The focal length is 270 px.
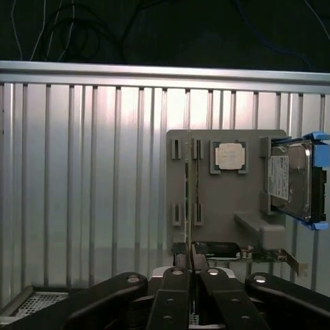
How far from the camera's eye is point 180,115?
471mm

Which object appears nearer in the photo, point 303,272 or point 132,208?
point 303,272

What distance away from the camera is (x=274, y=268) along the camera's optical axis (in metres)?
0.474

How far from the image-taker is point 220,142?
452 mm

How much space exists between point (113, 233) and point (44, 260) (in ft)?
0.425

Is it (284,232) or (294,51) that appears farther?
(294,51)

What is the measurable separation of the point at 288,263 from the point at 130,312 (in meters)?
0.353

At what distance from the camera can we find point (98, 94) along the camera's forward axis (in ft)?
1.550

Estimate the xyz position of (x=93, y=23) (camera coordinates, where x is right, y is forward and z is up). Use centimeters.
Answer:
(-34.1, 130.7, 67.7)

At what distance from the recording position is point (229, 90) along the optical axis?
1.544 feet

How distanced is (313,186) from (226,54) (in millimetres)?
1138

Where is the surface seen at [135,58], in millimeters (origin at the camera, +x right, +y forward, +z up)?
(-142, 1294, 508)

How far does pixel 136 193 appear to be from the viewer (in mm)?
473

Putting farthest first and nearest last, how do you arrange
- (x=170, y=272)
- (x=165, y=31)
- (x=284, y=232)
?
(x=165, y=31) → (x=284, y=232) → (x=170, y=272)

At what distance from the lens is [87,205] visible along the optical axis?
0.474 metres

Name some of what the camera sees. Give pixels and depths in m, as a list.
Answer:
- ram (196, 186): 0.460 m

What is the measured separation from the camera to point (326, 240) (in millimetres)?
474

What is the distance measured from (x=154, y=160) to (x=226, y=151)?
0.124 metres
